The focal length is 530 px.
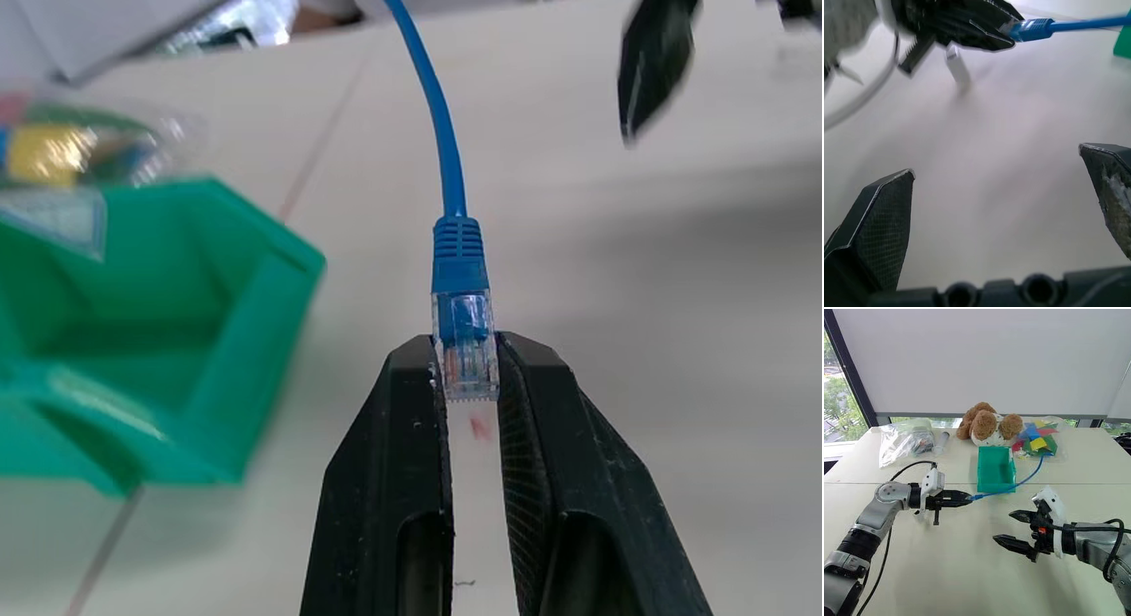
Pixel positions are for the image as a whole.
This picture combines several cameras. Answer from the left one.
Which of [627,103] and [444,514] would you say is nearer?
[444,514]

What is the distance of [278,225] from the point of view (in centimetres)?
22.4

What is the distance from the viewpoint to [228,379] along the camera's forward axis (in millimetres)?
195

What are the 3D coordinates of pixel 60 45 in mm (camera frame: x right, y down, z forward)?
(-446, -335, 672)

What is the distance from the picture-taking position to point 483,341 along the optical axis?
92 mm

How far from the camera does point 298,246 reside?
228mm

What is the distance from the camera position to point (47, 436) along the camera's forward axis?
170mm

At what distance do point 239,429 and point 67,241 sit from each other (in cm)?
13.7

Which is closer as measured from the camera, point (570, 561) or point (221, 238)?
point (570, 561)

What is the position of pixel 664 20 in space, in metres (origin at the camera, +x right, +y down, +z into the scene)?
(0.080, -0.091, 0.166)

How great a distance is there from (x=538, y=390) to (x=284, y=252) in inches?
6.80

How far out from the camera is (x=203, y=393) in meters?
0.182

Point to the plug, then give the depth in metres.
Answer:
[468,364], 0.090 metres

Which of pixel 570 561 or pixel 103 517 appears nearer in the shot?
pixel 570 561

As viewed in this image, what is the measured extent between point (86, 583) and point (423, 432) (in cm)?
17.4

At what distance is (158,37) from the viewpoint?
2.730ft

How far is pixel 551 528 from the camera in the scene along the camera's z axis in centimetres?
5.9

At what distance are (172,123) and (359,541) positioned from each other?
51.9 cm
